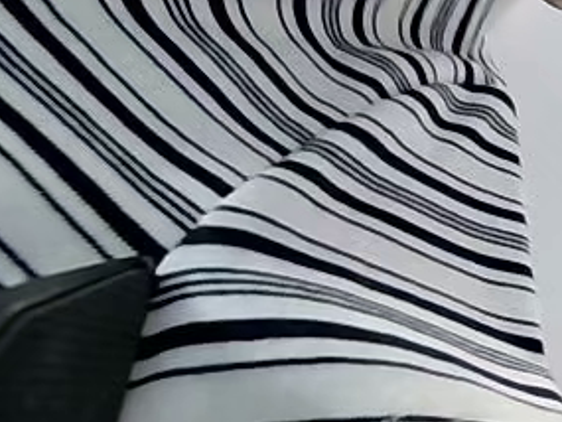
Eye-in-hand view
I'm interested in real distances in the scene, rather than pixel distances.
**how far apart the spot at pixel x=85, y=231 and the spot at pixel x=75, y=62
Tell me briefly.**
Just about 3.4 cm.

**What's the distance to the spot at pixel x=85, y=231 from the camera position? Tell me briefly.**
It's roughly 11.2 cm from the lens.

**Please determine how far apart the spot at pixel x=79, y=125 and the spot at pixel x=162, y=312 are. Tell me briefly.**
I get 4.0 cm.

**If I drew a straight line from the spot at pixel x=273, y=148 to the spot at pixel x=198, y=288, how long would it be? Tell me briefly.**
Around 4.1 cm.

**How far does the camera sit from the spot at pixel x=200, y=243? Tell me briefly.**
11.6 cm, roughly.

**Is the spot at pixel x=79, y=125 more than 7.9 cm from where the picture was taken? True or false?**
True.

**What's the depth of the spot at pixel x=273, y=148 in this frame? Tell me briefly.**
I'd estimate 13.5 cm.

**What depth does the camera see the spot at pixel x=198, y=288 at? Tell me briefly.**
Depth: 10.7 cm.

